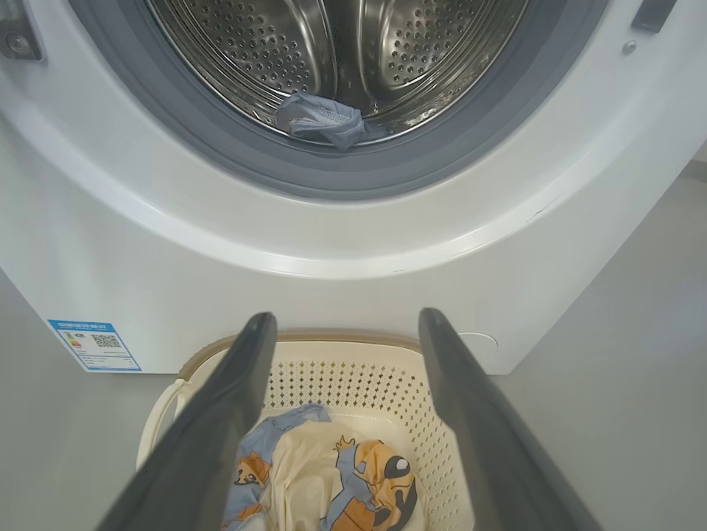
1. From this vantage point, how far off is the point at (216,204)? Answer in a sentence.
I'd say 30.3 centimetres.
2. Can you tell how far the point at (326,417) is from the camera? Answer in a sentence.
It's roughly 45.6 centimetres from the lens.
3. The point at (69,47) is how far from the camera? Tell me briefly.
Maybe 21.3 centimetres.
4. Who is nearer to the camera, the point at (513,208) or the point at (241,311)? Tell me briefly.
Looks like the point at (513,208).
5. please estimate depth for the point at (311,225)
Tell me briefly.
Depth: 32.4 centimetres.
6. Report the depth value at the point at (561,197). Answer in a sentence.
That's 29.6 centimetres.
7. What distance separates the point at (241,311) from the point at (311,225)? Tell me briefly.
~12.9 centimetres
